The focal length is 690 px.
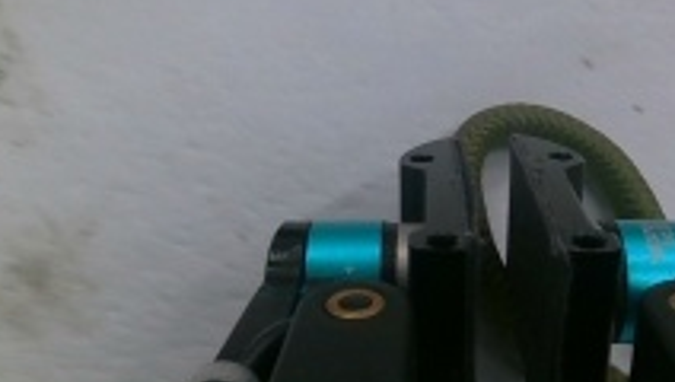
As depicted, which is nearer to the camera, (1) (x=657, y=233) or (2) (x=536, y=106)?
(1) (x=657, y=233)

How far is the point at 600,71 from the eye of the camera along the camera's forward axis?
13.0cm

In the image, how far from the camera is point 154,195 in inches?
4.65

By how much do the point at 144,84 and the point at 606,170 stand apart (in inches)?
3.18

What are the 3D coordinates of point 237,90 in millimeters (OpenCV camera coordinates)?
(-17, -18, 126)

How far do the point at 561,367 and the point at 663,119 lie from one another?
0.070 m

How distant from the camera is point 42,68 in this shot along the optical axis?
0.128 metres

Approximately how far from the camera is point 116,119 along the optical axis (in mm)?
124

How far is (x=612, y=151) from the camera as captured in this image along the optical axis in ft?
0.378

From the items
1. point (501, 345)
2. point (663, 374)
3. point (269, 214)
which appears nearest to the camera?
point (663, 374)

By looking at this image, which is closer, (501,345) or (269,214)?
(501,345)

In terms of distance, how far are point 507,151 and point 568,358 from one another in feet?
0.143

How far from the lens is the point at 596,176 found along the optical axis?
0.108 m

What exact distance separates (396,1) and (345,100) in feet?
0.082

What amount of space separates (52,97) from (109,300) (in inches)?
1.52

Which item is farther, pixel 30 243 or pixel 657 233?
pixel 30 243

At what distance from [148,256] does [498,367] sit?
2.25 inches

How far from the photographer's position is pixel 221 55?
13.0 centimetres

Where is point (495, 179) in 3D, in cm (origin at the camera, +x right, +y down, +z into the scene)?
(2.5, -0.2, 10.8)

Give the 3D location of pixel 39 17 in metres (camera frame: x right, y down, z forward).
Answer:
(-0.053, -0.031, 0.132)

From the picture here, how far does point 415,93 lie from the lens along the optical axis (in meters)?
0.127

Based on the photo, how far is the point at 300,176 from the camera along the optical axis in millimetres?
120

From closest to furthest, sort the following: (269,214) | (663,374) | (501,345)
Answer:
(663,374), (501,345), (269,214)
